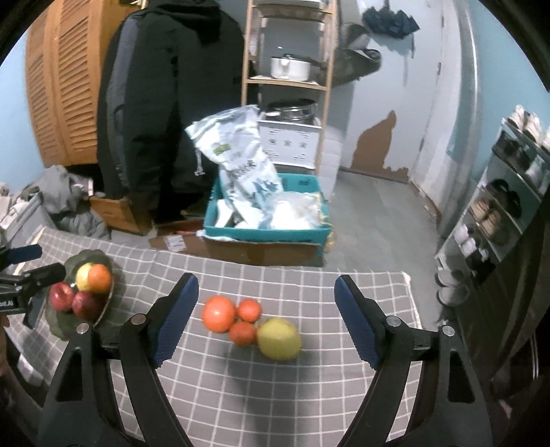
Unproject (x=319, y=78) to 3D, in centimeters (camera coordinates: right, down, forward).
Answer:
(21.8, -58.4, 69.6)

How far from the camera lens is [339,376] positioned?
282 mm

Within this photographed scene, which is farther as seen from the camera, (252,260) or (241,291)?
(252,260)

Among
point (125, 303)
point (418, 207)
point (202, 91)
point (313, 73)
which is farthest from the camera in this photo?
point (418, 207)

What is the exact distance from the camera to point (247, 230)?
0.554 metres

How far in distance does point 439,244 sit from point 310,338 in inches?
49.38

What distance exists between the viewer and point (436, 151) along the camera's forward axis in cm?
117.9

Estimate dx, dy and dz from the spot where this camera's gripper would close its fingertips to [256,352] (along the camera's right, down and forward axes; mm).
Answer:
(-17, 191, 193)

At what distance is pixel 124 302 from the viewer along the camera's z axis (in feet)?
1.123

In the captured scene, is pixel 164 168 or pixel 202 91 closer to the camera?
pixel 202 91

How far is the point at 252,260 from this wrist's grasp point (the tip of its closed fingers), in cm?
51.9

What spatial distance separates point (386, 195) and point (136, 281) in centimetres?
158.3

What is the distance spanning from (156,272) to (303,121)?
2.376 feet

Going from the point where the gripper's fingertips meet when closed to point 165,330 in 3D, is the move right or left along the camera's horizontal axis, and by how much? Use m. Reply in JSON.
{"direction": "left", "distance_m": 0.041}

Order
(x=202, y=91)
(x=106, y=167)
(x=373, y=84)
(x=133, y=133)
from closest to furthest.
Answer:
(x=133, y=133)
(x=202, y=91)
(x=106, y=167)
(x=373, y=84)

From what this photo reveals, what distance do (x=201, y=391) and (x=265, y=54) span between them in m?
1.164

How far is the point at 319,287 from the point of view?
40.8 centimetres

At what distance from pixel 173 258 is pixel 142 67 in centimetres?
54.3

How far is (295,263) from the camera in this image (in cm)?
65.4

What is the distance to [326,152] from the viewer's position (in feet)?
3.478

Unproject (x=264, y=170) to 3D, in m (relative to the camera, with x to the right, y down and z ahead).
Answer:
(-0.005, -0.167, 0.672)

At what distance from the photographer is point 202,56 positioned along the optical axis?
497 mm

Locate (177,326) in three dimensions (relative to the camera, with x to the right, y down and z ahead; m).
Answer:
(-0.039, 0.045, 0.079)

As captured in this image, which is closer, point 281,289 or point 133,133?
point 281,289

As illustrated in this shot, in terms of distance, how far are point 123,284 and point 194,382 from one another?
262mm

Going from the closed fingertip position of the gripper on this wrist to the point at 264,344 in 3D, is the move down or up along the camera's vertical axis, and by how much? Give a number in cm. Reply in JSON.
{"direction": "down", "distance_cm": 15.4}

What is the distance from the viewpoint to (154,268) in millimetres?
406
